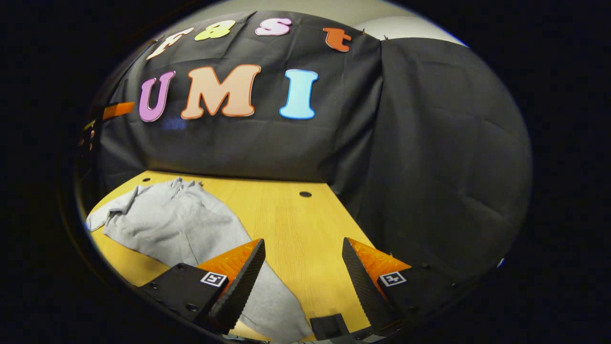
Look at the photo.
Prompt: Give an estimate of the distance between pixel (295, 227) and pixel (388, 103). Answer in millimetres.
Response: 849

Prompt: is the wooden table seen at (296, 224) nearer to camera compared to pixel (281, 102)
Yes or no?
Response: Yes

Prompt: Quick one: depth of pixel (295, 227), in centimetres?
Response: 42.0

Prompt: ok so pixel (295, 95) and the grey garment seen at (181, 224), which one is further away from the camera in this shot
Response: pixel (295, 95)

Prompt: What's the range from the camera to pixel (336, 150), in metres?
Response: 0.770

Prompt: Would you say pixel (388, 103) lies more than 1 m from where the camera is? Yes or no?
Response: No

